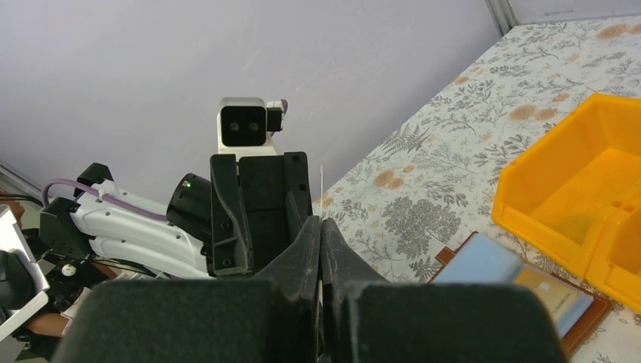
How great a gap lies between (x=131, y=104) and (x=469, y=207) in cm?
64.0

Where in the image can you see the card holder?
(589,320)

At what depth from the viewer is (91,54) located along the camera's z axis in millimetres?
587

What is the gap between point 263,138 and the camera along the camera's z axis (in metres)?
0.32

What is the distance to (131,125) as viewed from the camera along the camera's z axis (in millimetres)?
648

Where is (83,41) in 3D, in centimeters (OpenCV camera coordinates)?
(-42.9, -25.6, 57.7)

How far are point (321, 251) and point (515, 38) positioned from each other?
81.8 cm

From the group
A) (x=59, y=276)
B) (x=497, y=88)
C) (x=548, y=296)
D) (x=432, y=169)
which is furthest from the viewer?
(x=59, y=276)

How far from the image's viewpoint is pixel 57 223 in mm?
406

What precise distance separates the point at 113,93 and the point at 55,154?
0.17 metres

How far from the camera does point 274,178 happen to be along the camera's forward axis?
0.960 ft

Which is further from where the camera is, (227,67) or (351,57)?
(351,57)

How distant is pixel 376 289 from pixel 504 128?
59.9cm

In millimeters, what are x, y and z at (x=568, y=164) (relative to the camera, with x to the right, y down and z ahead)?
(297, -25, 393)

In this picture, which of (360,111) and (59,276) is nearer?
(360,111)

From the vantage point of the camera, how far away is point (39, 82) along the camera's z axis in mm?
581

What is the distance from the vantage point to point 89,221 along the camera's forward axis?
412 mm

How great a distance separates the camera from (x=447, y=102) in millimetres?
706
